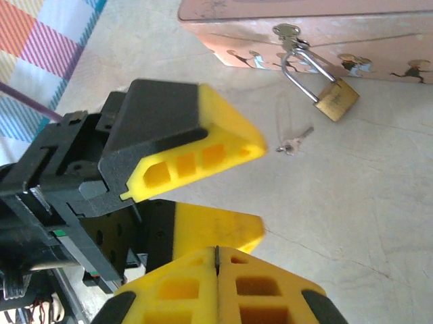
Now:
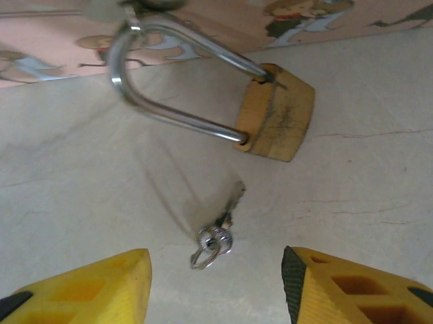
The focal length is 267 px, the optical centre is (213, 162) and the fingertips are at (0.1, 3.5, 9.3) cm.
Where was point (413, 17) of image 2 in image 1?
[409, 74]
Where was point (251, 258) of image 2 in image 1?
[302, 161]
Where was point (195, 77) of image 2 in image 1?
[314, 81]
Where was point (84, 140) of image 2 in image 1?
[259, 93]
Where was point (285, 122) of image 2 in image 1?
[336, 100]
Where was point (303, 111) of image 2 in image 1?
[347, 100]
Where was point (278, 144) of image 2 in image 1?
[330, 108]
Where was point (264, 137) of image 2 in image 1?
[324, 102]
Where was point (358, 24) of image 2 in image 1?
[384, 72]
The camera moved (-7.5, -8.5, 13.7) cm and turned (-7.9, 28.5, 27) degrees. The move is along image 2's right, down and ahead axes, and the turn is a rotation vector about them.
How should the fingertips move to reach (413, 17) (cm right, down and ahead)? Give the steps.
Match in image 1: (409, 74)
Lens distortion: small
Corrected for the turn = (409, 74) rotated by (7.9, -28.5, -27) degrees = (200, 6)
Shift in x = 200 - 413 = -213 px
Pixels from centre = 200 - 213 = -13 px
Depth = (focal length · move right - pixels from centre · move ahead) / shift = (267 · (-7.5) - (-13) · 13.7) / (-213) = (-2002.5 - (-178.1)) / (-213) = -1824.4 / (-213) = 8.6 cm
Right of the camera = (x - centre x) · depth / focal length = (413 - 213) · 8.6 / 267 = 6.4 cm
Down from the camera = (y - centre y) · depth / focal length = (17 - 162) · 8.6 / 267 = -4.7 cm
Offset = (right, down, depth) - fingertips = (6.4, -4.7, 8.6) - (0.1, 3.5, 9.3) = (6.3, -8.2, -0.7) cm
Would the fingertips close on that exact spot? no
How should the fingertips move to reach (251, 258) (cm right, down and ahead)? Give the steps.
Match in image 1: (302, 161)
Lens distortion: small
Corrected for the turn = (302, 161) rotated by (7.9, -28.5, -27) degrees = (152, 116)
Shift in y = 116 - 258 = -142 px
Pixels from centre = 116 - 162 = -46 px
Depth = (focal length · move down - pixels from centre · move ahead) / shift = (267 · (-8.5) - (-46) · 13.7) / (-142) = (-2269.5 - (-630.2)) / (-142) = -1639.3 / (-142) = 11.5 cm
Right of the camera = (x - centre x) · depth / focal length = (251 - 213) · 11.5 / 267 = 1.6 cm
Down from the camera = (y - centre y) · depth / focal length = (258 - 162) · 11.5 / 267 = 4.1 cm
Offset = (right, down, depth) - fingertips = (1.6, 4.1, 11.5) - (0.1, 3.5, 9.3) = (1.5, 0.6, 2.2) cm
Would the fingertips close on that exact spot? no
